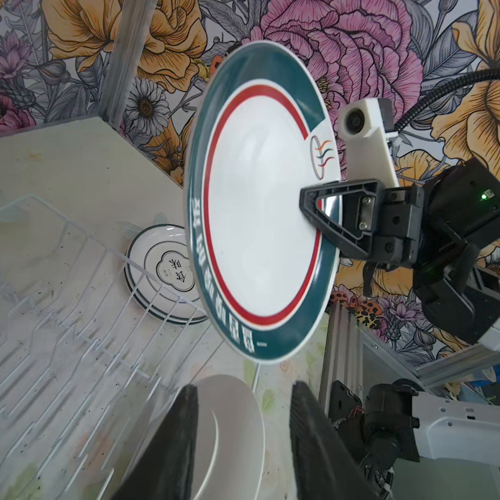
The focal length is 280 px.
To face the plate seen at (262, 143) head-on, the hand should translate 1.3 cm to the right and 5.9 cm up.
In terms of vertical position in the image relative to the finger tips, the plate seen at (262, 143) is further up.
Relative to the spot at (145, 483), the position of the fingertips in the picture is higher.
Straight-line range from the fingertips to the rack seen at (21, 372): 34.2 cm.
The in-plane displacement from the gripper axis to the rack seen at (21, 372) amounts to 24.7 cm to the left and 17.5 cm down.
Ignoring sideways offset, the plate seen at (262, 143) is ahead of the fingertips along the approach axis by 12.6 cm.
